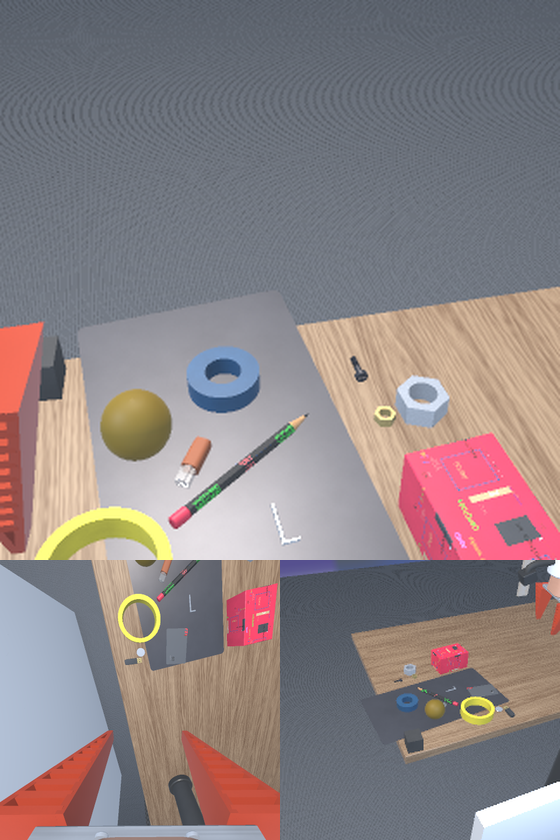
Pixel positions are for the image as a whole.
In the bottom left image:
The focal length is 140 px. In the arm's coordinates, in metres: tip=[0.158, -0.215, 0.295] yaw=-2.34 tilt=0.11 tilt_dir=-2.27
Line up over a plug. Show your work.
Plug: at (133, 661)
Where the gripper would land: (137, 680)
Error right in the image: about -0.009 m
Error up in the image: about 0.050 m
Image right, in the arm's axes = (cos(yaw), sin(yaw)) = (cos(-2.34), sin(-2.34)) = (-0.696, -0.718)
Image up, in the arm's axes = (-sin(yaw), cos(yaw)) = (0.718, -0.696)
Move = error right * image right + error up * image up = -0.009 * (-0.696, -0.718) + 0.050 * (0.718, -0.696) = (0.042, -0.028) m
Goal = tip + move = (0.158, -0.215) + (0.042, -0.028) = (0.200, -0.243) m
Distance to move = sqrt(0.042^2 + (-0.028)^2) = 0.050 m
Already lined up (within 0.02 m)? 0.050 >= 0.02, so no
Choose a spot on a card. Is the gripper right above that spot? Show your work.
Card: at (176, 646)
Where the gripper would land: (137, 680)
Error right in the image: about 0.103 m
Error up in the image: about 0.086 m
Image right, in the arm's axes = (cos(yaw), sin(yaw)) = (cos(-2.34), sin(-2.34)) = (-0.696, -0.718)
Image up, in the arm's axes = (-sin(yaw), cos(yaw)) = (0.718, -0.696)
Move = error right * image right + error up * image up = 0.103 * (-0.696, -0.718) + 0.086 * (0.718, -0.696) = (-0.010, -0.134) m
Goal = tip + move = (0.158, -0.215) + (-0.010, -0.134) = (0.148, -0.349) m
Distance to move = sqrt((-0.010)^2 + (-0.134)^2) = 0.134 m
Lined up (within 0.02 m)? 0.134 >= 0.02, so no
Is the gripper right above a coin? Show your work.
Coin: at (140, 652)
Where the gripper would land: (137, 680)
Error right in the image: about 0.011 m
Error up in the image: about 0.071 m
Image right, in the arm's axes = (cos(yaw), sin(yaw)) = (cos(-2.34), sin(-2.34)) = (-0.696, -0.718)
Image up, in the arm's axes = (-sin(yaw), cos(yaw)) = (0.718, -0.696)
Move = error right * image right + error up * image up = 0.011 * (-0.696, -0.718) + 0.071 * (0.718, -0.696) = (0.043, -0.057) m
Goal = tip + move = (0.158, -0.215) + (0.043, -0.057) = (0.201, -0.272) m
Distance to move = sqrt(0.043^2 + (-0.057)^2) = 0.071 m
Lined up (within 0.02 m)? 0.071 >= 0.02, so no
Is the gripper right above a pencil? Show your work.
Pencil: at (176, 580)
Where the gripper would land: (137, 680)
Error right in the image: about 0.092 m
Error up in the image: about 0.220 m
Image right, in the arm's axes = (cos(yaw), sin(yaw)) = (cos(-2.34), sin(-2.34)) = (-0.696, -0.718)
Image up, in the arm's axes = (-sin(yaw), cos(yaw)) = (0.718, -0.696)
Move = error right * image right + error up * image up = 0.092 * (-0.696, -0.718) + 0.220 * (0.718, -0.696) = (0.094, -0.219) m
Goal = tip + move = (0.158, -0.215) + (0.094, -0.219) = (0.252, -0.434) m
Distance to move = sqrt(0.094^2 + (-0.219)^2) = 0.238 m
Lined up (within 0.02 m)? 0.238 >= 0.02, so no
